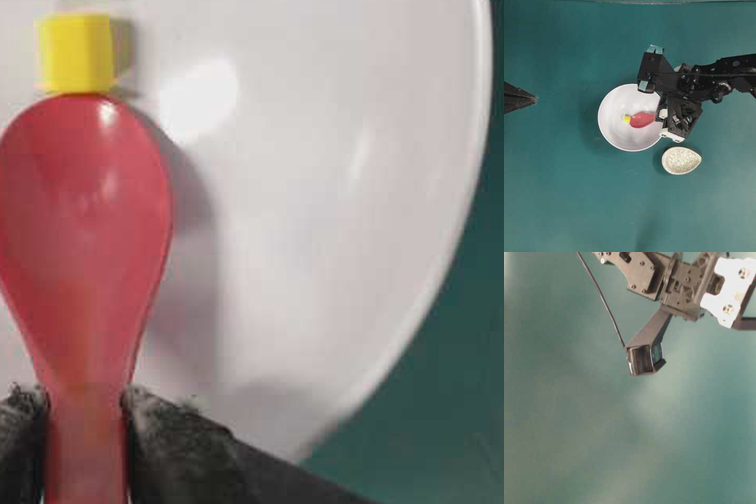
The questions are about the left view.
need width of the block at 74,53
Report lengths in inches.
0.6 inches
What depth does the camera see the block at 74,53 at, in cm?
20.6 centimetres
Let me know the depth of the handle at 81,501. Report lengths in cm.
15.3 centimetres
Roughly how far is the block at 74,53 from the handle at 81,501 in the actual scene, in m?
0.098 metres
